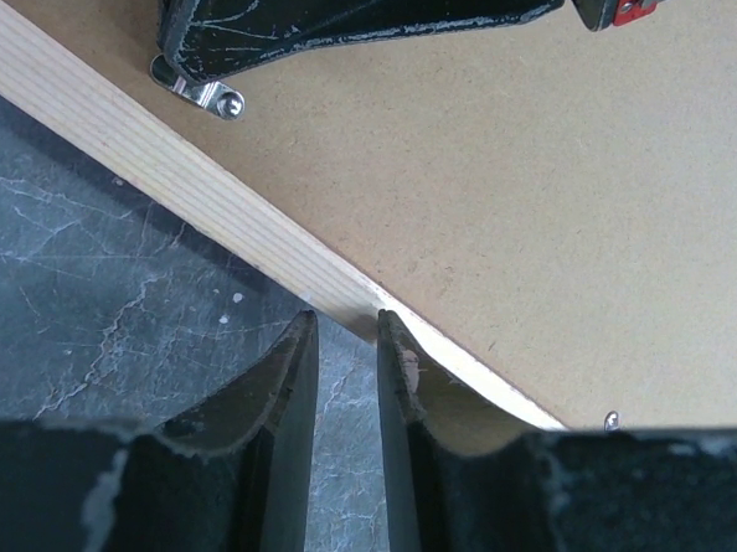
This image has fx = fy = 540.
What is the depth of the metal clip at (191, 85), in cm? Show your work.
Physical span ≈ 2.3 cm
Edge pixels: (150, 65), (242, 111)
Span in the image = √((242 − 150)² + (111 − 65)²) = 103 px
Distance = focal length × physical span / span in the image = 540 × 2.3 / 103 = 12.1 cm
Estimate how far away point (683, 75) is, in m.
0.197
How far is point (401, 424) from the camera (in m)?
0.080
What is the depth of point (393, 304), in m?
0.155
